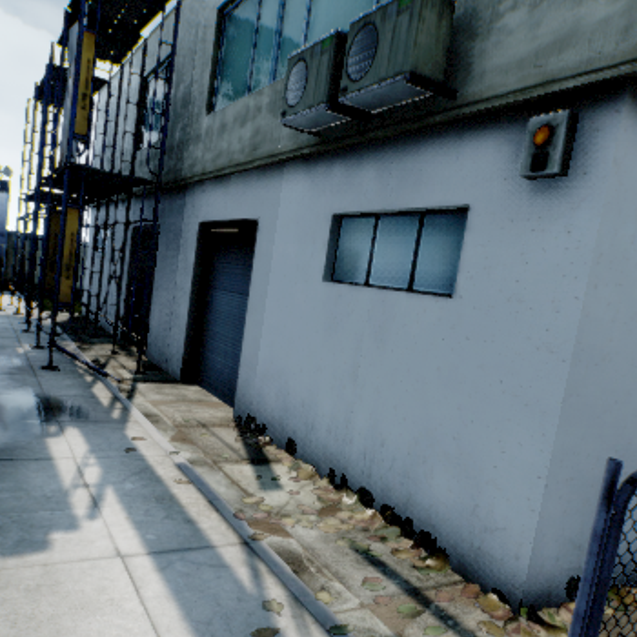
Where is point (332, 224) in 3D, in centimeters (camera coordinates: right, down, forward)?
(21, -140, 908)

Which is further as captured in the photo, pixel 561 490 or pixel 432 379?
pixel 432 379

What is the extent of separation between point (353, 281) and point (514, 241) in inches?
120

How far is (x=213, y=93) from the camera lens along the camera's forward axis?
1422cm

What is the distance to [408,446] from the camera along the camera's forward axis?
6972 mm

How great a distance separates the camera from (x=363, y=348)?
7998 mm

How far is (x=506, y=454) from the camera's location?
5719 millimetres

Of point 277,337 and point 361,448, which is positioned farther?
point 277,337

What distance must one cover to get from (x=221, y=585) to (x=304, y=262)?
562 centimetres

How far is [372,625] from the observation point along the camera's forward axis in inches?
192

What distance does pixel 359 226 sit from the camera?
8.67 metres

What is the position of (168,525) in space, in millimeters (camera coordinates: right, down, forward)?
(-1653, 2293, 6261)

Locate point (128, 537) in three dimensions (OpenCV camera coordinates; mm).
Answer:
(-1953, 2269, 5828)

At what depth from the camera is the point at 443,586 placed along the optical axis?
576cm

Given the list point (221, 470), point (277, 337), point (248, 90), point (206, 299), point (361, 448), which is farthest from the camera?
point (206, 299)

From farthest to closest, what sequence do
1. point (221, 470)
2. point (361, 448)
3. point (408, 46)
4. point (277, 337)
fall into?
point (277, 337) > point (221, 470) > point (361, 448) > point (408, 46)

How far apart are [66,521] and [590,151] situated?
6.29 metres

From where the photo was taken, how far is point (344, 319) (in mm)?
8454

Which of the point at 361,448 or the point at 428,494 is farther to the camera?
the point at 361,448

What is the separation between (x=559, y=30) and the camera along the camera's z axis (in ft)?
18.5

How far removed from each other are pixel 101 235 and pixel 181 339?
13252mm

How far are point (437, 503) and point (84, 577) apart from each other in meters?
3.73

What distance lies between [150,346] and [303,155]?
9.29 metres
